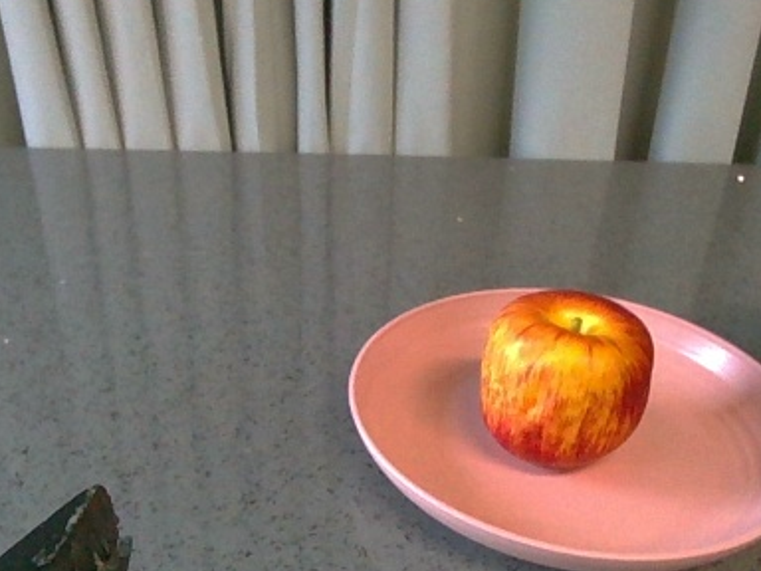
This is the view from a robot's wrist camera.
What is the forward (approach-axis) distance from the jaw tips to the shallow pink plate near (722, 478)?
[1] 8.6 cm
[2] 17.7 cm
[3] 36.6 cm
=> [2] 17.7 cm
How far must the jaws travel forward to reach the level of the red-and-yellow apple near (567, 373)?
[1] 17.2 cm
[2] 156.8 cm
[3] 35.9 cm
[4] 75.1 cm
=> [1] 17.2 cm
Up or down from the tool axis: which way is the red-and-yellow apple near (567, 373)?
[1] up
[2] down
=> [2] down
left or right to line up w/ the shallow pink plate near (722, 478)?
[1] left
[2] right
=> [2] right
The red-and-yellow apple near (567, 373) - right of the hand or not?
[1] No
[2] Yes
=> [2] Yes
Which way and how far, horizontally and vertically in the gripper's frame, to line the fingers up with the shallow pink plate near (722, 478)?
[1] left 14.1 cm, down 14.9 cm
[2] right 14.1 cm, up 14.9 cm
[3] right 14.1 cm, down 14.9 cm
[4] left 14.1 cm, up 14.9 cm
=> [3] right 14.1 cm, down 14.9 cm
